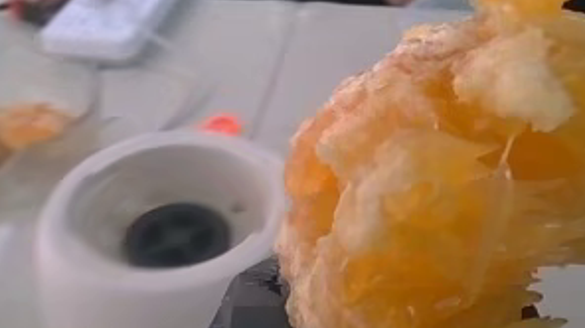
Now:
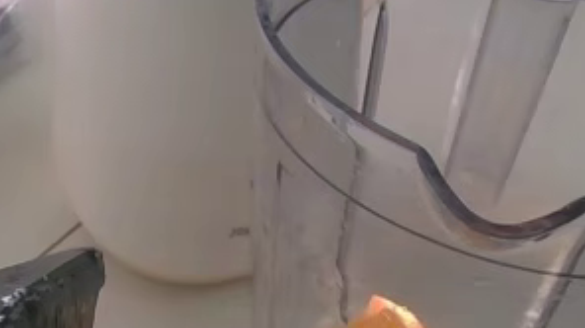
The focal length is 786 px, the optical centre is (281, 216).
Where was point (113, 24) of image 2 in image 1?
out of view
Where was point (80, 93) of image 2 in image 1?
out of view
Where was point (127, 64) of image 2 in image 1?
out of view
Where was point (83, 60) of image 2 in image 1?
out of view
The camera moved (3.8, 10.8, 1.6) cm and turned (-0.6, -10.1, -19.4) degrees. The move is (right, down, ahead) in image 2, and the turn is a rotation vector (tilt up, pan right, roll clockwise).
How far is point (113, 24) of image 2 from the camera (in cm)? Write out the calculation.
In image 1: out of view, so can't triangulate
Estimated depth ≈ 27.2 cm
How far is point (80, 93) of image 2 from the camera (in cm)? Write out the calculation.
In image 1: out of view, so can't triangulate
Estimated depth ≈ 29.8 cm
